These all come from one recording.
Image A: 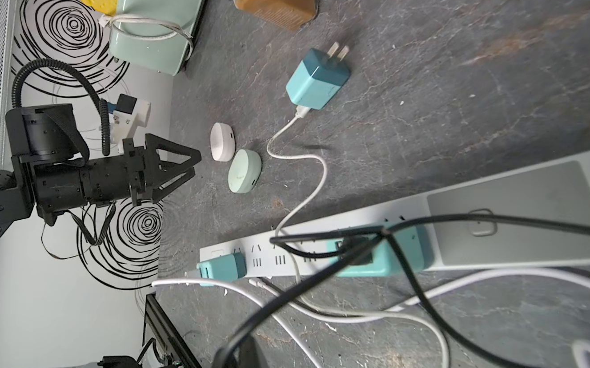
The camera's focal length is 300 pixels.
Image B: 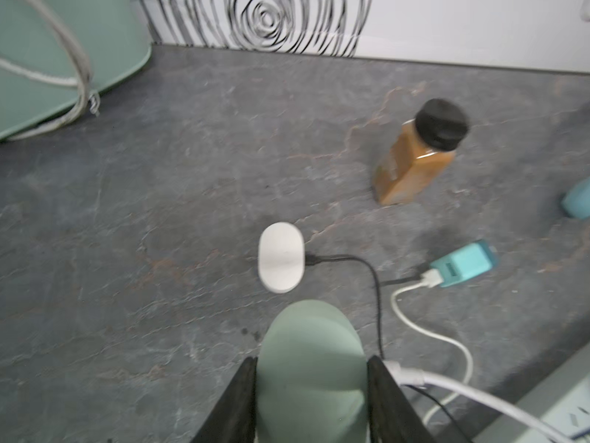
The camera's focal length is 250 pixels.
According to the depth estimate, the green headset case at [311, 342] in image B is 3 inches from the camera.
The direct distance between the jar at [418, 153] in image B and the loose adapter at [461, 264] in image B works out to 4 inches.
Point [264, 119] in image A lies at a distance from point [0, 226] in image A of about 13 inches.
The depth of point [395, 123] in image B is 13 inches.
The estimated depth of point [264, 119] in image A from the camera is 17 inches.
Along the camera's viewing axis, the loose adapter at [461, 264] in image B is 9 inches out.
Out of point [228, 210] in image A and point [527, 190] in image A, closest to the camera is point [527, 190] in image A.
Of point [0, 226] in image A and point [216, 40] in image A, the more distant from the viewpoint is point [216, 40] in image A.
